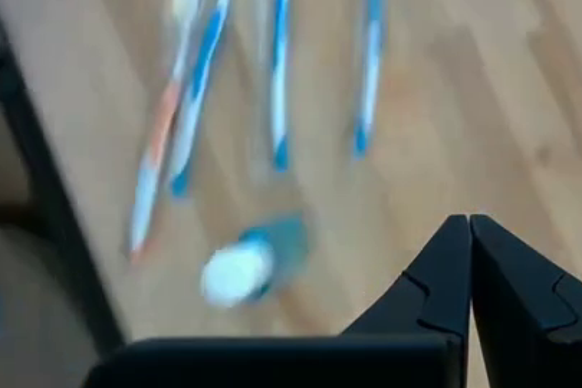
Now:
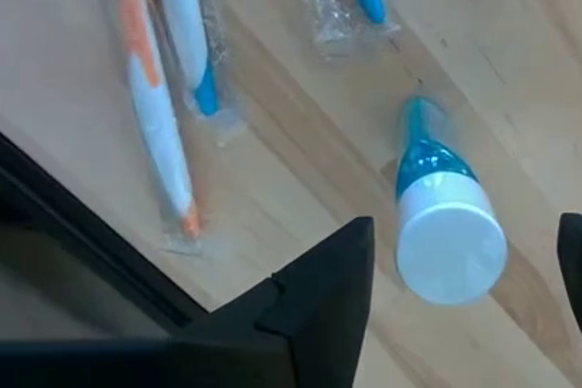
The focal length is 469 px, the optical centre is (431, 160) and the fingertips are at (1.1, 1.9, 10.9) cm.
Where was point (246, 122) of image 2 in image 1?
[196, 209]
